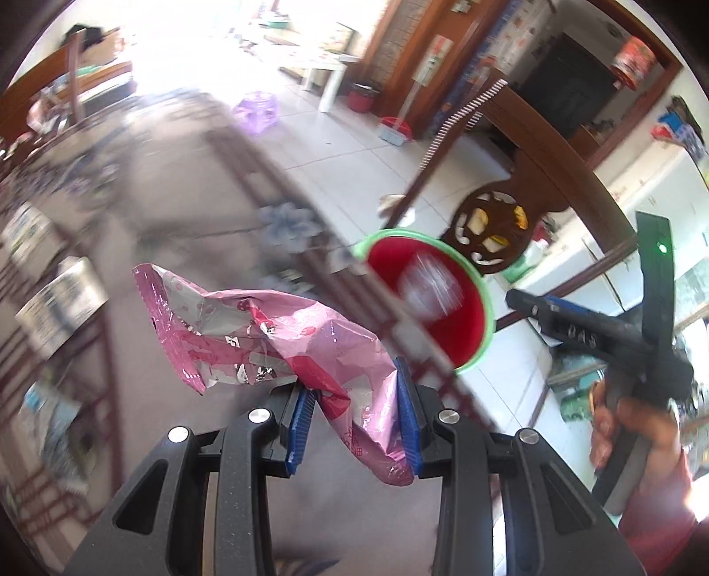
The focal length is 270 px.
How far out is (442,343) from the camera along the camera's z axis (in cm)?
49.1

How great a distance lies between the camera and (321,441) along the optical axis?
7.24 inches

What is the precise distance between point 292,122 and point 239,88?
0.780 metres

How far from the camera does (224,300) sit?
3.73 inches

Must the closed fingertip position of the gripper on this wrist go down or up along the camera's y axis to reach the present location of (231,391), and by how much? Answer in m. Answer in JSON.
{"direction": "down", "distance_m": 0.034}

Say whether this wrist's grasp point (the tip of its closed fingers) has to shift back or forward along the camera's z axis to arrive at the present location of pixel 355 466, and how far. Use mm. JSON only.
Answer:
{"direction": "forward", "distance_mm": 51}

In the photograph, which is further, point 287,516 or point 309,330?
point 287,516

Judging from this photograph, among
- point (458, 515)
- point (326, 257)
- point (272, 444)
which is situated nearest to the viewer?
point (458, 515)

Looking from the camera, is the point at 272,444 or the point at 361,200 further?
the point at 361,200

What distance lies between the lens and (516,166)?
38.8 centimetres

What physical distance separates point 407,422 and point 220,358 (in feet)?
0.249

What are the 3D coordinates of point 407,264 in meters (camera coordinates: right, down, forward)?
(0.093, -0.061, 0.473)

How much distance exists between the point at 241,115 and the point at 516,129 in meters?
1.649

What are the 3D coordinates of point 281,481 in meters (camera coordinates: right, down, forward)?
(-0.053, 0.133, 0.160)

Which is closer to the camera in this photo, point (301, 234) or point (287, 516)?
point (287, 516)

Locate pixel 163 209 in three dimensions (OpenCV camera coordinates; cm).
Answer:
(-19.6, -9.2, 21.8)

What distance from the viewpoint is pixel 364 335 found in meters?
0.109

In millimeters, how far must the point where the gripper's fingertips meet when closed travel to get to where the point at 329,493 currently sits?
119

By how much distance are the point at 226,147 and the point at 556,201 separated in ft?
1.732

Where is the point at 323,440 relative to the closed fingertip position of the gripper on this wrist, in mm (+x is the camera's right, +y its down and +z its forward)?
(-23, 72, 54)

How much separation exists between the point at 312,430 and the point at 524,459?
6.40 inches

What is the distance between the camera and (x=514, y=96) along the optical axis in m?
0.320

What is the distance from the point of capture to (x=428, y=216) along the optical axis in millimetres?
1536

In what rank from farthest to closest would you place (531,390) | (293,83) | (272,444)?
(293,83), (531,390), (272,444)

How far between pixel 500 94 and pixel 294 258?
18.21 inches

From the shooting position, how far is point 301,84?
75.29 inches

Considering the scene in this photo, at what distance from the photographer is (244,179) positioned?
0.266 m
